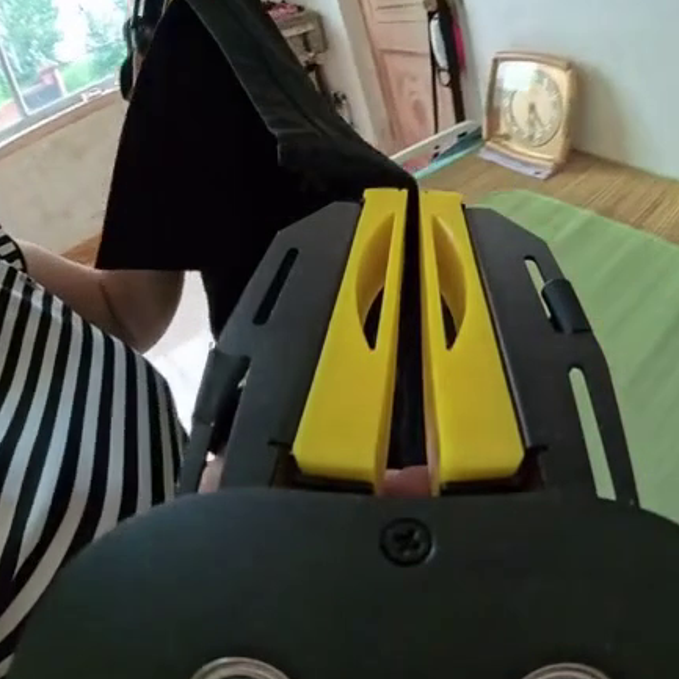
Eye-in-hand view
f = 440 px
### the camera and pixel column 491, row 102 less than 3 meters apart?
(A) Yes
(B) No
A

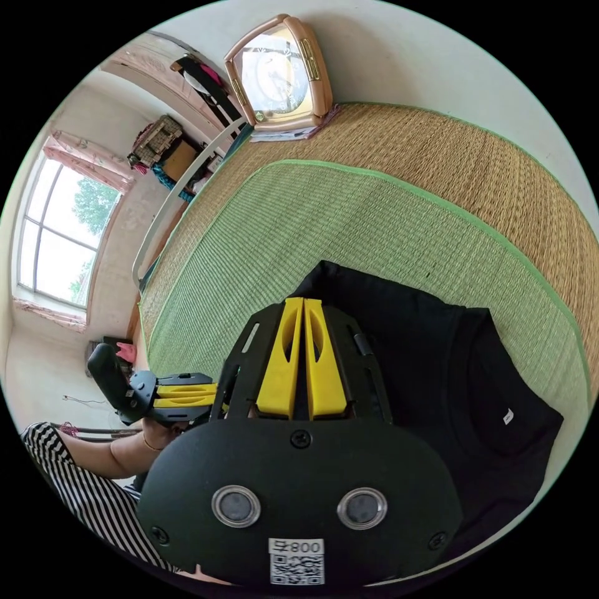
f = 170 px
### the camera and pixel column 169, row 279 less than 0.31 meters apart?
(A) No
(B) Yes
A

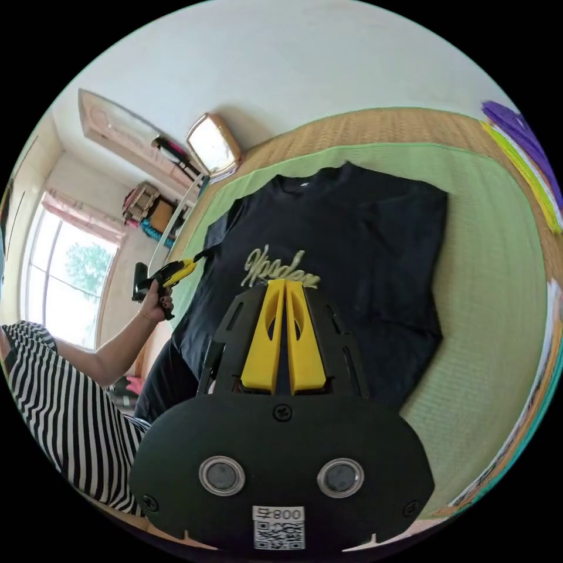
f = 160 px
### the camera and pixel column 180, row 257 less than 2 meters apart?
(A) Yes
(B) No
A

